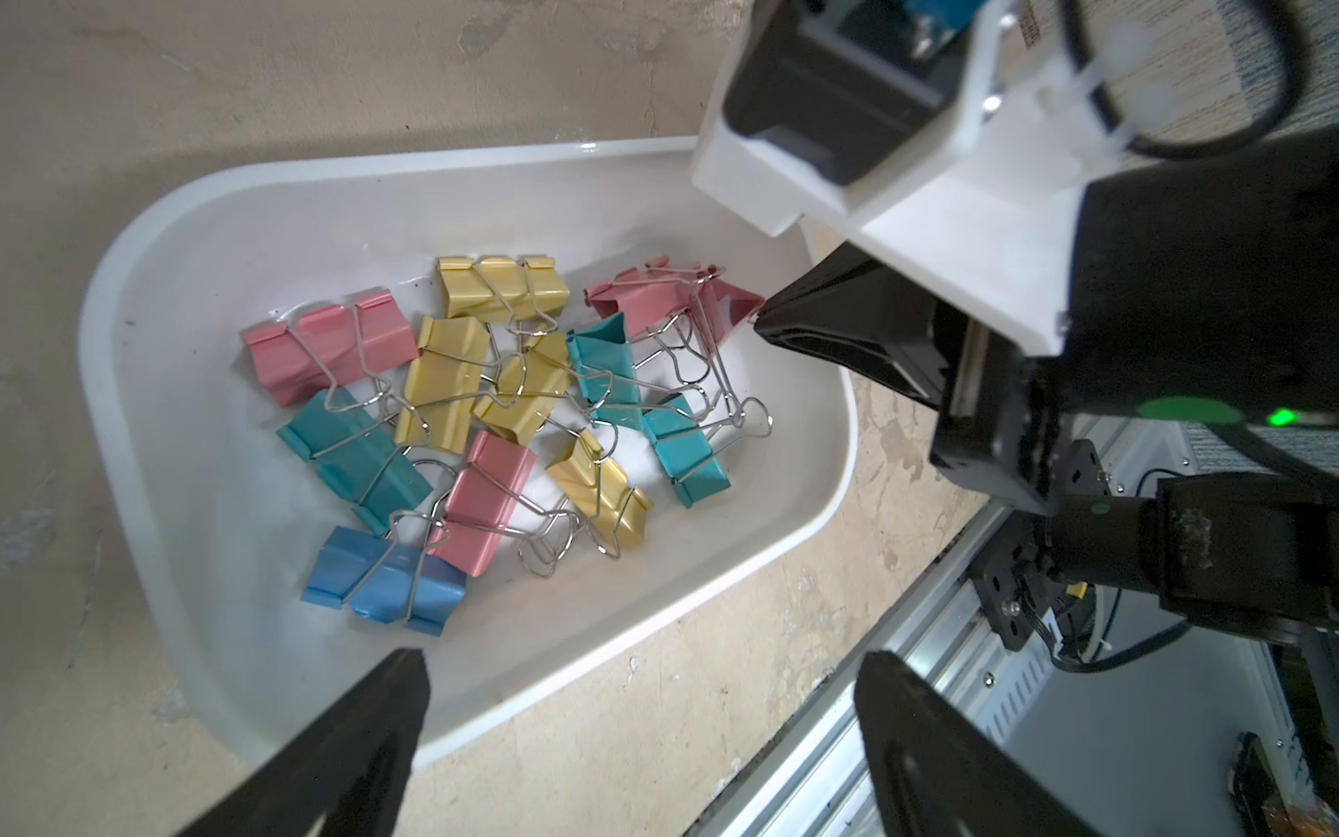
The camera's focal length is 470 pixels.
What is the distance between the camera and the storage box?
A) 107 millimeters
B) 154 millimeters
Answer: A
Could you tell me the width of the binder clips?
A) 28 millimeters
B) 54 millimeters
Answer: A
